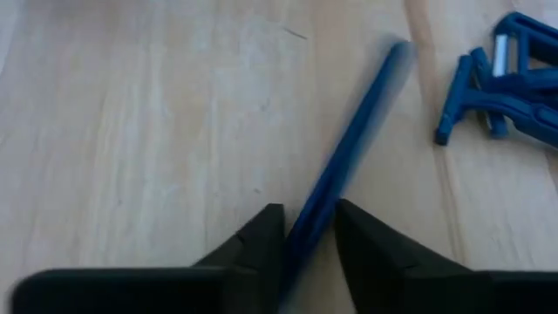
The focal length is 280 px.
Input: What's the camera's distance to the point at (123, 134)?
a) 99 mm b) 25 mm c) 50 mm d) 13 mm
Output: a) 99 mm
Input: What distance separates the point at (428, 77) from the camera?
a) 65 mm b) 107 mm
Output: b) 107 mm
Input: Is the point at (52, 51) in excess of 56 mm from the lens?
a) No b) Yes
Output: b) Yes
